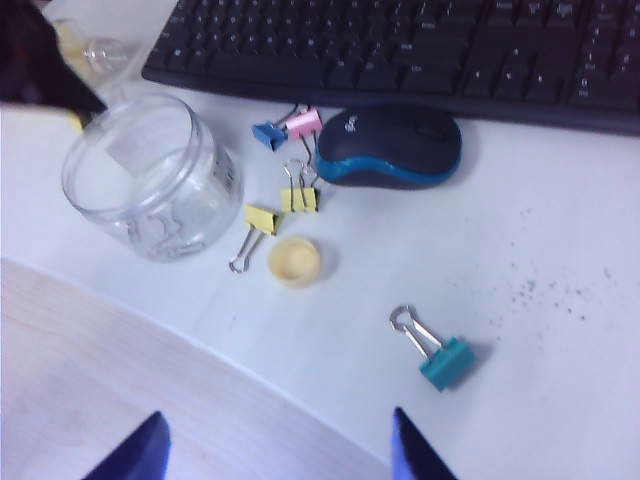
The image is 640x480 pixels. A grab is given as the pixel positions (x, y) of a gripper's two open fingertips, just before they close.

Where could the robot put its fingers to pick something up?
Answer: [[371, 193], [389, 95]]

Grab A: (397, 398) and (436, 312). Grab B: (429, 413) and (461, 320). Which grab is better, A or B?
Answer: B

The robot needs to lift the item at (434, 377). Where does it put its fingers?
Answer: [[403, 411], [488, 319]]

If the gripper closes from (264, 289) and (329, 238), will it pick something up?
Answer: Yes

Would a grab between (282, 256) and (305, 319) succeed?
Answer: No

